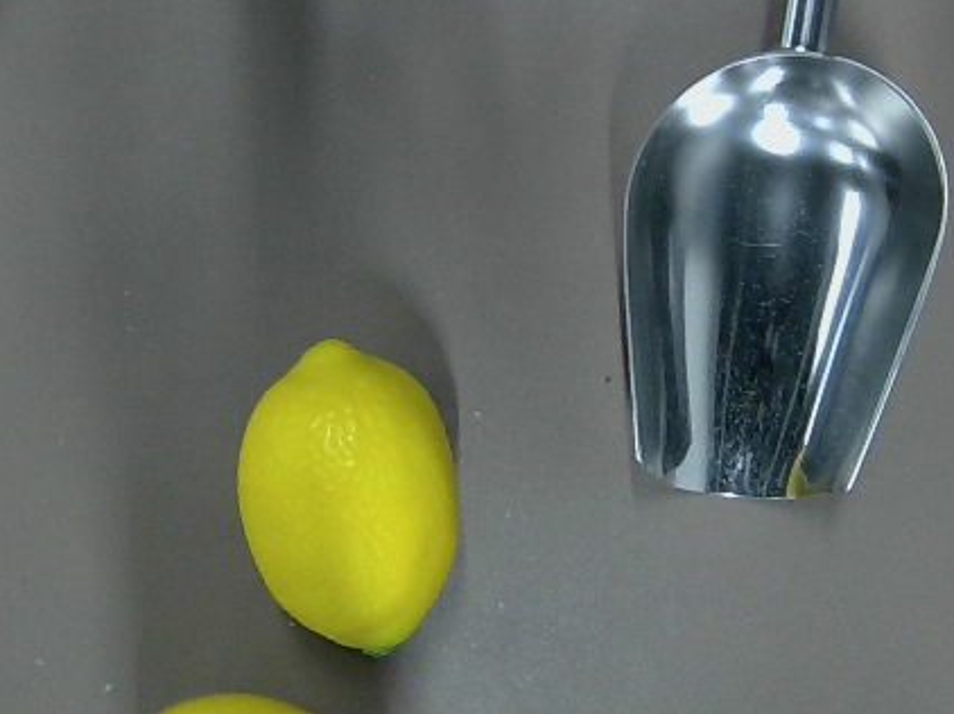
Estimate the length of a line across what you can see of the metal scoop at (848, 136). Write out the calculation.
Real size: about 7.8 cm
Edges: (694, 85), (943, 168)
Size in the image = sqrt((943 - 694)^2 + (168 - 85)^2) = 262 px
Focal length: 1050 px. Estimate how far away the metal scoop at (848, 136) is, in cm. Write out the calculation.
Distance = focal length * real size / size in the image = 1050 * 7.8 / 262 = 31.3 cm
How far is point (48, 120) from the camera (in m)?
0.356
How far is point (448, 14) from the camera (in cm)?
35.7
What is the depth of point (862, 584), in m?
0.350
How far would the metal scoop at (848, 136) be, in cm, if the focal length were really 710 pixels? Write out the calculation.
Distance = focal length * real size / size in the image = 710 * 7.8 / 262 = 21.1 cm
